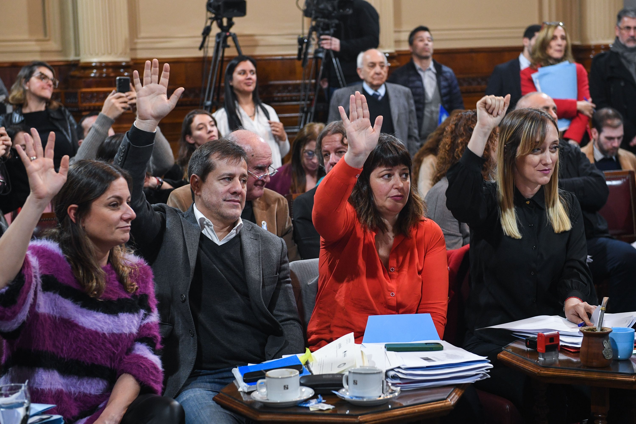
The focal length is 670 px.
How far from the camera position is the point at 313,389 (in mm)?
1766

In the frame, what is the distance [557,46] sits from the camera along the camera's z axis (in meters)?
4.95

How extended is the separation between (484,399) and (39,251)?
152 centimetres

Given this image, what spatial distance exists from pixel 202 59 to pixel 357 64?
167cm

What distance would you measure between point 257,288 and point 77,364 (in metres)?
0.65

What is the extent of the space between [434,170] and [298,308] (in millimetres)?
1464

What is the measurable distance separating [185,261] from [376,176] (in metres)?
0.73

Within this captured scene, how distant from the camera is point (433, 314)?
2.38m

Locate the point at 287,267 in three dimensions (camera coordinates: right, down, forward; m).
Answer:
(-0.11, 0.20, 2.50)

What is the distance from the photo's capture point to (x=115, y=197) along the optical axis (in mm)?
2020

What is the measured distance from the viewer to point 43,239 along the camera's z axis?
6.46 feet

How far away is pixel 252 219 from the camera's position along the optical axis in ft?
10.2

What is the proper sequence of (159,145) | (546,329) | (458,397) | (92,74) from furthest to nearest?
(92,74) > (159,145) > (546,329) > (458,397)

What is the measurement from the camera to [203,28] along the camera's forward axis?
610cm

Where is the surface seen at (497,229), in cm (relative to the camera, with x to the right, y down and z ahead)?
(66, 7, 249)

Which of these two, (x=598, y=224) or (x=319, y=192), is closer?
(x=319, y=192)

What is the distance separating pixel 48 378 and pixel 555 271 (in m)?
1.76

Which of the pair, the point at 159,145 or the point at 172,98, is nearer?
the point at 172,98

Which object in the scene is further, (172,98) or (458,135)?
(458,135)

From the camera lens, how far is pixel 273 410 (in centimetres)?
167

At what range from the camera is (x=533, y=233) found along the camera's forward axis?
2.50 m

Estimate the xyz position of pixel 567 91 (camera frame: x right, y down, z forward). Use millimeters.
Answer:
(1852, -896, 4992)

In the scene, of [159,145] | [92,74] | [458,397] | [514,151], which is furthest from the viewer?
[92,74]
